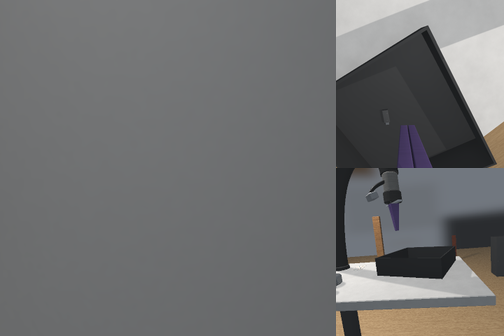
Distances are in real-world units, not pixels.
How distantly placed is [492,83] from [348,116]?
0.34 metres

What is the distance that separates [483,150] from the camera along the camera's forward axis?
359mm

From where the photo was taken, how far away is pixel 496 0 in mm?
300

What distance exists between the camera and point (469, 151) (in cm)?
37.0

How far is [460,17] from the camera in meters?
0.30

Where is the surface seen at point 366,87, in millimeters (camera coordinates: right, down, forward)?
(-122, 8, 316)

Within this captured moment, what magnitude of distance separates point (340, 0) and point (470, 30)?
0.26 metres

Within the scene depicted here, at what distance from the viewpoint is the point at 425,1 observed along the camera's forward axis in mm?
282

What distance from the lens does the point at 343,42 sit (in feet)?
0.93

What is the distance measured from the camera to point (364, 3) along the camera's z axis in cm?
26.6

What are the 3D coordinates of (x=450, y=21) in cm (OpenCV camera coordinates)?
(5.7, -12.3, 30.0)

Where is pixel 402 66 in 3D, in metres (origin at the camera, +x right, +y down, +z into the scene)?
(-0.039, -0.037, 0.312)

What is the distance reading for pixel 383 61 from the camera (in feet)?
0.99

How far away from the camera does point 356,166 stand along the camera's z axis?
1.100 feet
